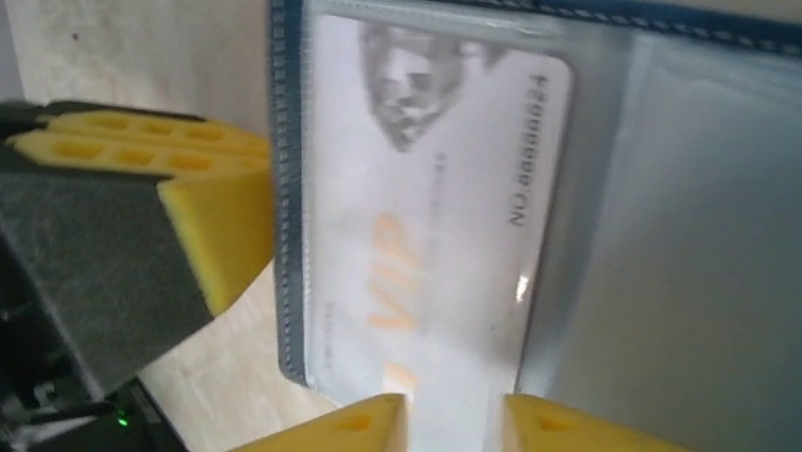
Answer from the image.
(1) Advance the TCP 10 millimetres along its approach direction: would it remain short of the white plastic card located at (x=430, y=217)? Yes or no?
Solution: yes
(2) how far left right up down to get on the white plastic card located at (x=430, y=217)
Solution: left by 4 millimetres, then up by 25 millimetres
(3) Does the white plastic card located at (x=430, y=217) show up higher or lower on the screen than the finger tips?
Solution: higher
